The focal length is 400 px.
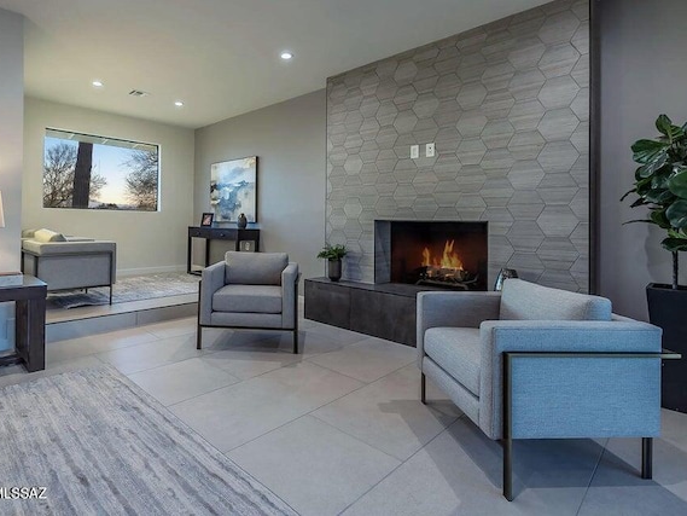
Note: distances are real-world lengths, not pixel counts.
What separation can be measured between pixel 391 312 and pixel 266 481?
2.22 m

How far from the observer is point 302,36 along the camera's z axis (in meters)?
3.62

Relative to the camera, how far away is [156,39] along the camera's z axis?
361 centimetres

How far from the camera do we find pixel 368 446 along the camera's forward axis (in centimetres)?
195

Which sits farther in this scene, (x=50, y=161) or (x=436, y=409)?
(x=50, y=161)

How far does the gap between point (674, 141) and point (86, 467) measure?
3.53 metres

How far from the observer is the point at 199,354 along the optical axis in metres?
3.19

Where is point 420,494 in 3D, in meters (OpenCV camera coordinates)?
(0.31, 0.95, 1.61)

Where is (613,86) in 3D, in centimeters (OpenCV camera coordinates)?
(195, -124, 296)

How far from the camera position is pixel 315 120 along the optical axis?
512 centimetres

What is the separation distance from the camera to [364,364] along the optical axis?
310 centimetres

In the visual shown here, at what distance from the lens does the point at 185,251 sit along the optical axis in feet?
23.9

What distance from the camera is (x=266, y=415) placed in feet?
7.32

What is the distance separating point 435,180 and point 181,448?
2.97 metres

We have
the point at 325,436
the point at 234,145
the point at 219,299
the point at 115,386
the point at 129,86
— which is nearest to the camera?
the point at 325,436

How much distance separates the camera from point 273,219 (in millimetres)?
5776

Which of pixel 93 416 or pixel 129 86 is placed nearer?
pixel 93 416

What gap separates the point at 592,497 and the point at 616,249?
6.43ft

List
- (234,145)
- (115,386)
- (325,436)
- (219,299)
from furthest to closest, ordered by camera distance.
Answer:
(234,145) → (219,299) → (115,386) → (325,436)

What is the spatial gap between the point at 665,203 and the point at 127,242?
22.5 feet

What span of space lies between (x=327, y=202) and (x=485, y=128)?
197cm

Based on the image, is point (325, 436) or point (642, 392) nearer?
point (642, 392)

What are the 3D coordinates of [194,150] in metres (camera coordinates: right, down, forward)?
(-2.74, -1.98, 7.28)
